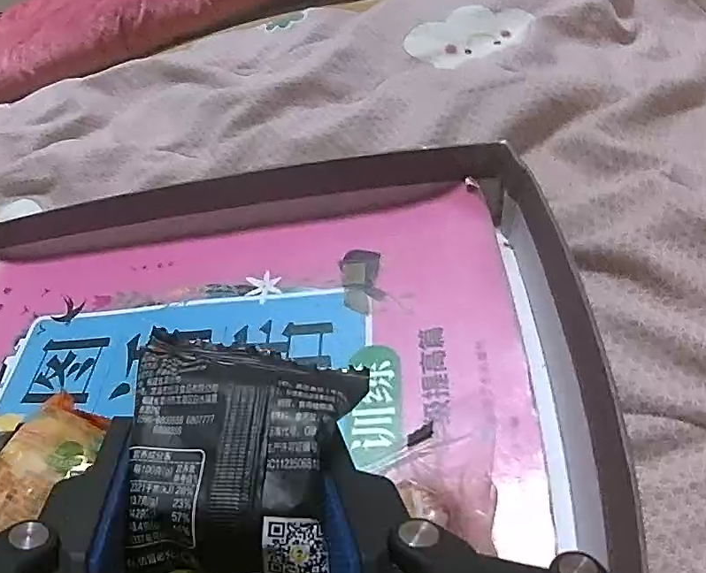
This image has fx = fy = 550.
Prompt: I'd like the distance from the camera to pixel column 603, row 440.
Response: 140 mm

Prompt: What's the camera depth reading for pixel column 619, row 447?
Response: 130 mm

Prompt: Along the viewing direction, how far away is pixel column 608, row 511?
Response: 129 mm

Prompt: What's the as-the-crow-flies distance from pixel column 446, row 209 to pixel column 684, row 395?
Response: 132 mm

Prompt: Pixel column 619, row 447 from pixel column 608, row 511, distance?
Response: 18 mm

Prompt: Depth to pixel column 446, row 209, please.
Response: 244 mm

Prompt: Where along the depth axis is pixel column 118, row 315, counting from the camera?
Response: 235 mm

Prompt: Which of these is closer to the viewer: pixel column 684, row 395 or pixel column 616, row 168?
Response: pixel column 684, row 395

